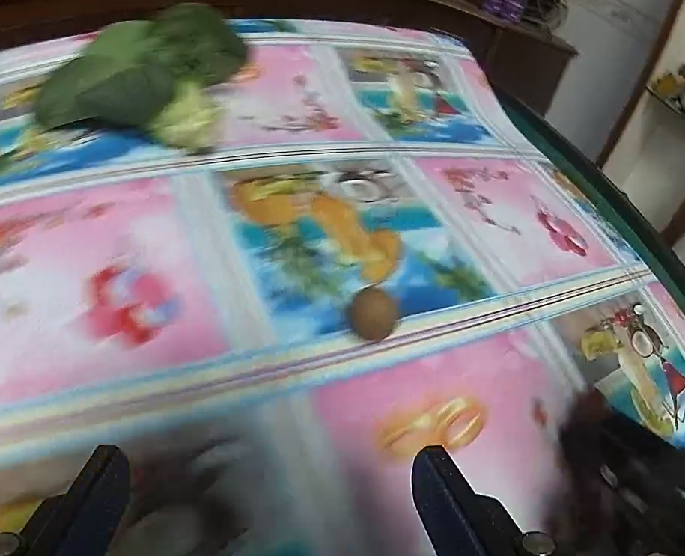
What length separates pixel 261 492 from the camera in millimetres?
133

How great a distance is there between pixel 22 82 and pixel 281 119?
195 mm

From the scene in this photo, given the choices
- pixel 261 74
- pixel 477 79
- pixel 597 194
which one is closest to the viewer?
pixel 261 74

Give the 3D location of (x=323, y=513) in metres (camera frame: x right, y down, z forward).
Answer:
(-0.004, 0.075, 0.134)

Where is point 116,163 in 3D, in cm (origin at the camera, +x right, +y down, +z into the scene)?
(-12.4, -6.7, 23.2)

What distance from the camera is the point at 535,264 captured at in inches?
10.26

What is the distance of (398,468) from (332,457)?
2.4 centimetres

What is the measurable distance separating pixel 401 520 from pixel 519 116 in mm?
427

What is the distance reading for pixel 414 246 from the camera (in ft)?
0.784

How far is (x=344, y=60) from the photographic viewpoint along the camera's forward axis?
36.1 centimetres

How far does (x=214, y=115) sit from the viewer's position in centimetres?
24.0

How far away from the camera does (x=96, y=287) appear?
171 millimetres

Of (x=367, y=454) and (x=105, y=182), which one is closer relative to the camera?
(x=367, y=454)

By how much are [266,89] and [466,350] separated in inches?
9.32

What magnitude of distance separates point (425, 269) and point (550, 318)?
0.075 metres

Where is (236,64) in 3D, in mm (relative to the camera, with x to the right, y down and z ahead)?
(-63, -140, 272)

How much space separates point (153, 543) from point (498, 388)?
0.148 meters

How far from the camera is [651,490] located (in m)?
0.167

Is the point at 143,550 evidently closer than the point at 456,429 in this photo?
Yes

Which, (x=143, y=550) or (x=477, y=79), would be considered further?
(x=477, y=79)

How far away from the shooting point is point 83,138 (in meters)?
0.244

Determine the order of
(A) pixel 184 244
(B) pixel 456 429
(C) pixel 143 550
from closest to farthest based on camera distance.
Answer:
(C) pixel 143 550
(B) pixel 456 429
(A) pixel 184 244

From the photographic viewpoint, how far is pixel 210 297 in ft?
0.598
